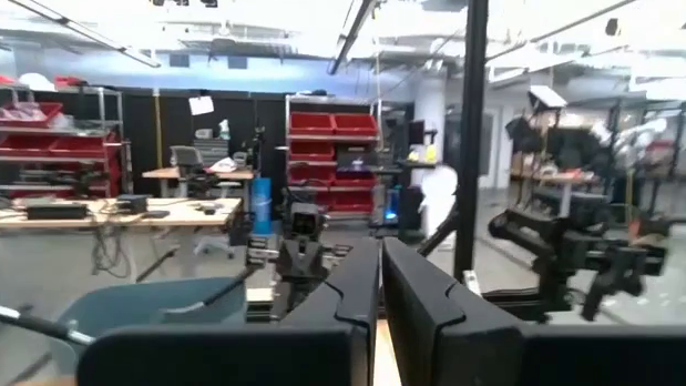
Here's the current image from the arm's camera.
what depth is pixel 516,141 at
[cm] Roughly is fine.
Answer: 534 centimetres
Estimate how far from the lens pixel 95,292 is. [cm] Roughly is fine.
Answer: 62 centimetres
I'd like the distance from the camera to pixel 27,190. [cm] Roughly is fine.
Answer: 435 centimetres
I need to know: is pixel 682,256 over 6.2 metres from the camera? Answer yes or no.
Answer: no
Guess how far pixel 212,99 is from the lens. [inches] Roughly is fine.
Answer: 191 inches
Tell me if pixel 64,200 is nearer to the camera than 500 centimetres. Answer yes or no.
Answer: yes
